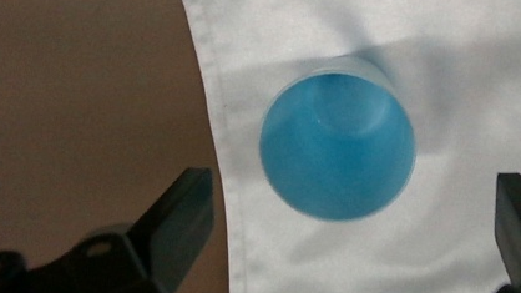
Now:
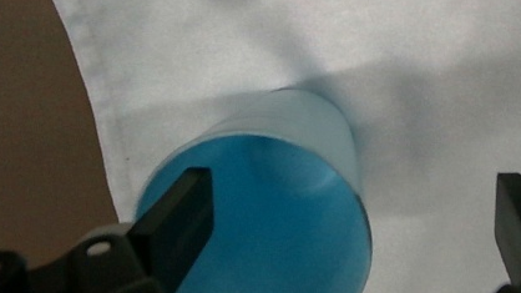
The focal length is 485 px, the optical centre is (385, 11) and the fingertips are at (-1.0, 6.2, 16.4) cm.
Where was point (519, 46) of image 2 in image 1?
[518, 29]
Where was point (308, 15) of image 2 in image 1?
[363, 2]
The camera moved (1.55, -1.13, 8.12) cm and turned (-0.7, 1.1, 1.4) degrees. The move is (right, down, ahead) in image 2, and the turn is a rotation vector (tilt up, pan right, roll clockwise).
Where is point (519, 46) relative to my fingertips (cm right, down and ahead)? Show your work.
Same point in image 1: (518, 29)
Lens distortion: small
Without the rotation = (518, 29) rotated by (0.7, -1.1, -1.4) degrees = (508, 20)
Shift in y = 20 - 46 = -26 px
Pixels from centre = 20 - 11 = 9 px
Depth = (focal length · move down - pixels from centre · move ahead) / shift = (485 · (-1.13) - 9 · 8.12) / (-26) = (-548.05 - 73.08) / (-26) = -621.13 / (-26) = 23.9 cm
Right of the camera = (x - centre x) · depth / focal length = (519 - 385) · 23.9 / 485 = 6.6 cm
Down from the camera = (y - centre y) · depth / focal length = (46 - 11) · 23.9 / 485 = 1.7 cm
From the fingertips = (right, down, depth) - fingertips = (6.6, 1.7, 23.9) - (-1.0, 6.2, 16.4) = (7.6, -4.5, 7.5) cm
Would the fingertips close on that exact spot? no
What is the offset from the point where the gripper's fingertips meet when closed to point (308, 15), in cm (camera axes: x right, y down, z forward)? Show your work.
Same point in image 1: (363, 2)
Lens distortion: small
Without the rotation = (363, 2) rotated by (0.7, -1.1, -1.4) degrees = (353, -3)
Shift in x = 353 - 308 = 45 px
Pixels from centre = 353 - 385 = -32 px
Depth = (focal length · move right - pixels from centre · move ahead) / shift = (485 · 1.55 - (-32) · 8.12) / 45 = (751.75 - (-259.84)) / 45 = 1011.59 / 45 = 22.5 cm
Right of the camera = (x - centre x) · depth / focal length = (308 - 385) · 22.5 / 485 = -3.6 cm
Down from the camera = (y - centre y) · depth / focal length = (15 - 11) · 22.5 / 485 = 0.2 cm
From the fingertips = (right, down, depth) - fingertips = (-3.6, 0.2, 22.5) - (-1.0, 6.2, 16.4) = (-2.6, -6.0, 6.1) cm
Would the fingertips close on that exact spot? no
